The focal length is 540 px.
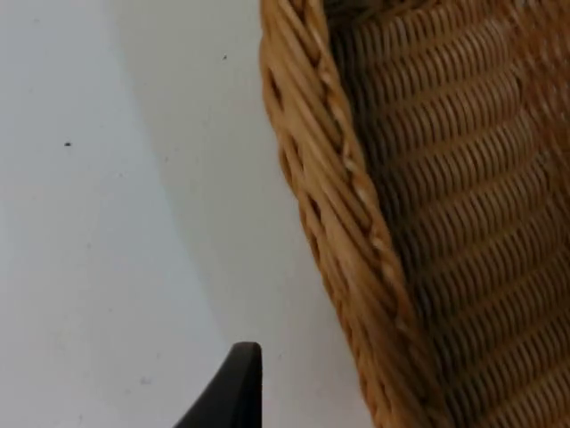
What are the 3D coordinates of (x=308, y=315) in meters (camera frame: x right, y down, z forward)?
(0.009, 0.038, 0.229)

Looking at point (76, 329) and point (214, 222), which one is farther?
point (214, 222)

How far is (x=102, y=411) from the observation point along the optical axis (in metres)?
0.187

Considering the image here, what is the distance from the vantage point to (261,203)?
22.6 cm

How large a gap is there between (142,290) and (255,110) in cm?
8.8

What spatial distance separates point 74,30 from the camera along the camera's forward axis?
0.202m

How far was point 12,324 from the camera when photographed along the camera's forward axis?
0.178m

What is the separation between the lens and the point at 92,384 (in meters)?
0.187

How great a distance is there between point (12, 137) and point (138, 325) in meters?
0.077

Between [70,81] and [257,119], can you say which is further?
[257,119]

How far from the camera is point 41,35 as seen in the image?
0.196 m

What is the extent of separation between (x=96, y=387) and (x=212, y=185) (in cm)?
8.4

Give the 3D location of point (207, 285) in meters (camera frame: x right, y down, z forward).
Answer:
(-0.031, 0.024, 0.211)

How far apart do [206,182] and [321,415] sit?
0.106 m

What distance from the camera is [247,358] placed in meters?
0.105

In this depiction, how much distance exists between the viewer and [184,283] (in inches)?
8.13

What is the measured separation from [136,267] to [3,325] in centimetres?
4.6

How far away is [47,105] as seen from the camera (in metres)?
0.194

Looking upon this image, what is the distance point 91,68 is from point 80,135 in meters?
0.026

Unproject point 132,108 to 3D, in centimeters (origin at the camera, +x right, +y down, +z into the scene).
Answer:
(-5.9, -4.4, 20.7)
